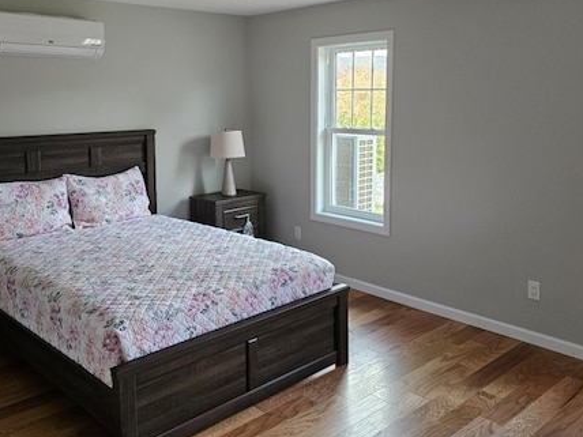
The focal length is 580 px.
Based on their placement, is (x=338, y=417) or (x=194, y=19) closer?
(x=338, y=417)

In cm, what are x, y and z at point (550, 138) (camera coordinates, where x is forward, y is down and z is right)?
(350, -48, 153)

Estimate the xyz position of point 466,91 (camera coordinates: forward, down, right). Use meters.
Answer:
(3.85, -0.84, 1.15)

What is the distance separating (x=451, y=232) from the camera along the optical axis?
4.11 meters

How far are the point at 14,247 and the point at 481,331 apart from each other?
3.06 metres

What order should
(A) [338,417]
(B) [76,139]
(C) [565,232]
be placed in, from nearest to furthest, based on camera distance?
1. (A) [338,417]
2. (C) [565,232]
3. (B) [76,139]

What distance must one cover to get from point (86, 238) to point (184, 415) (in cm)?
155

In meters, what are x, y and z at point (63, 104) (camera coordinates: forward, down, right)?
(4.16, -0.84, -1.68)

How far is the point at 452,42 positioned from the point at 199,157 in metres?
2.34

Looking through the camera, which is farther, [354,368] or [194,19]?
[194,19]

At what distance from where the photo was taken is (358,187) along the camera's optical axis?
4.83 m

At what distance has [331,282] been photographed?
3.43 m

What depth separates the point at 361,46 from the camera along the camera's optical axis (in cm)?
451

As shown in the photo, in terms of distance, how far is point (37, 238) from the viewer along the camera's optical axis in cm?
373

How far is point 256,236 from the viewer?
5.18 meters

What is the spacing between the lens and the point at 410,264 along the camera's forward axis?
440cm

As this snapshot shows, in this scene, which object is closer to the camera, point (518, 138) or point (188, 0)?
point (518, 138)

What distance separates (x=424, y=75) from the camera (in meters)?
4.05

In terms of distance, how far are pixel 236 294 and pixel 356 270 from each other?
2.05 meters

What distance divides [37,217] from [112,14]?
166cm

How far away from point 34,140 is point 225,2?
1.78m

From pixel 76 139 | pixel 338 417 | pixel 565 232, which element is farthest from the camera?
pixel 76 139

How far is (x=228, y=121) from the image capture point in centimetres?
526
